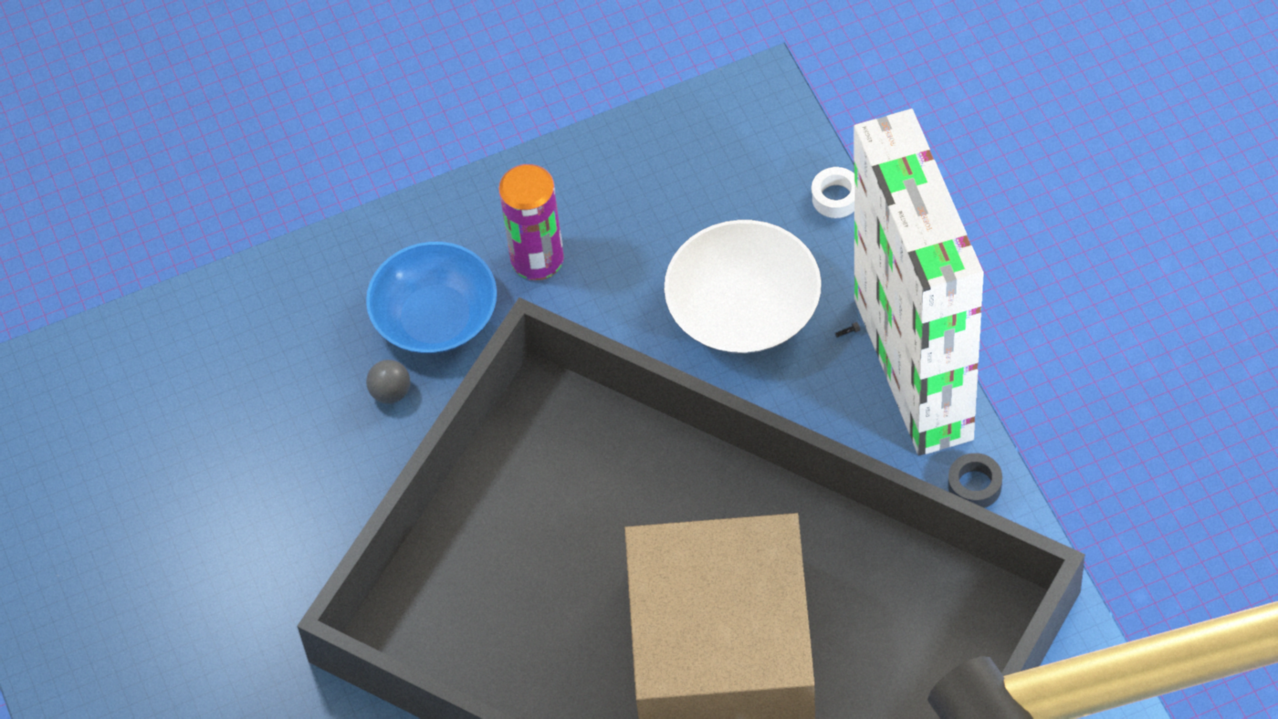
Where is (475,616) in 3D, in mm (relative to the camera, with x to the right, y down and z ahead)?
(-153, 240, 3174)

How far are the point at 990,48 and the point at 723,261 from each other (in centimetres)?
130.2

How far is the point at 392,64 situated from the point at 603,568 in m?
1.556

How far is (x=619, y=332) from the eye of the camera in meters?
3.330

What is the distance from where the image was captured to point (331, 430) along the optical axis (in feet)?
10.797

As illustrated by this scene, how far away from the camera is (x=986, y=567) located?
3170mm

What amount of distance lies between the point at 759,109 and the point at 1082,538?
3.108 ft

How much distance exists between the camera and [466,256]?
3350mm

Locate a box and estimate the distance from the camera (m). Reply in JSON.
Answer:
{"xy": [720, 620], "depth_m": 3.058}

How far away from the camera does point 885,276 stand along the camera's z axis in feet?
10.302

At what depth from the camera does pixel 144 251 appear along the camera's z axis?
14.637 ft

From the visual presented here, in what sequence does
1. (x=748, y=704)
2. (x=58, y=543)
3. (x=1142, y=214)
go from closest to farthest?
(x=748, y=704) → (x=58, y=543) → (x=1142, y=214)

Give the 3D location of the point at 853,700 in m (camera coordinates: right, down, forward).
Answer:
(0.196, 0.312, 3.107)

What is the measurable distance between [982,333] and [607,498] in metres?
1.200

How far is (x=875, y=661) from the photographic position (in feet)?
10.256

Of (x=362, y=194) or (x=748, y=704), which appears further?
(x=362, y=194)

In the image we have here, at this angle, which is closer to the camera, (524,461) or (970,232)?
(524,461)

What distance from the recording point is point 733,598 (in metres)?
3.069
